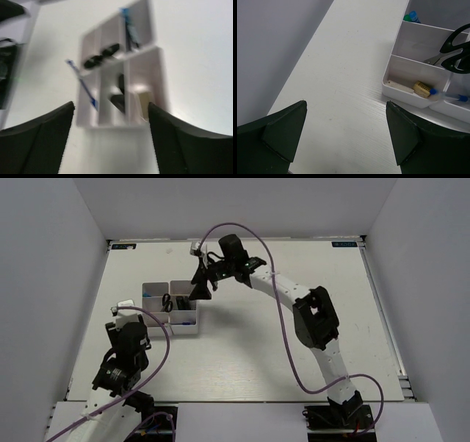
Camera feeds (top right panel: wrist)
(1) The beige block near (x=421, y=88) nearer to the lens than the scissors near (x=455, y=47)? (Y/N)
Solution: N
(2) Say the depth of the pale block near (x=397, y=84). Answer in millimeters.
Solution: around 296 millimeters
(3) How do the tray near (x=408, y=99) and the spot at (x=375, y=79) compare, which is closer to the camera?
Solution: the tray near (x=408, y=99)
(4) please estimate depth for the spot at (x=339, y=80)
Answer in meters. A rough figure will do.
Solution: around 0.34 meters
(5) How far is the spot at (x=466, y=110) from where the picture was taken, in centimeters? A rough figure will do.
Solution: around 21 centimeters
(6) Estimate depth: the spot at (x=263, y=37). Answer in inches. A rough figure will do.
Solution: around 12 inches
